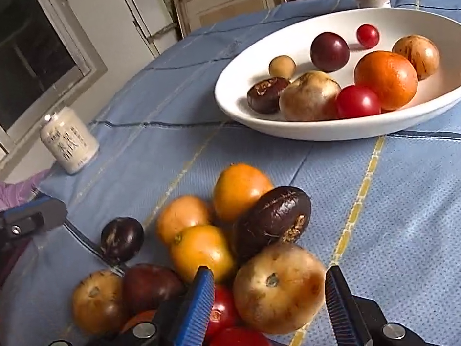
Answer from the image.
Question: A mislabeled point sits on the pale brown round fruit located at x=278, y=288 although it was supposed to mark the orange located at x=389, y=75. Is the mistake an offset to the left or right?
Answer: left

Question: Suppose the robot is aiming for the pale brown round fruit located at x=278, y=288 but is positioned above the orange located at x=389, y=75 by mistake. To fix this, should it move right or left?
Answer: left

